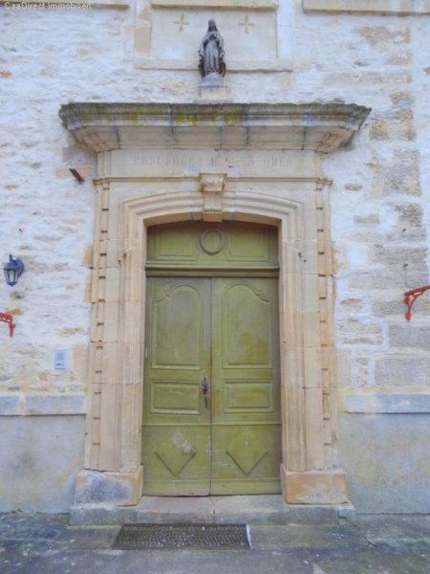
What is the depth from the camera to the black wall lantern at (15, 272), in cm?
400.8
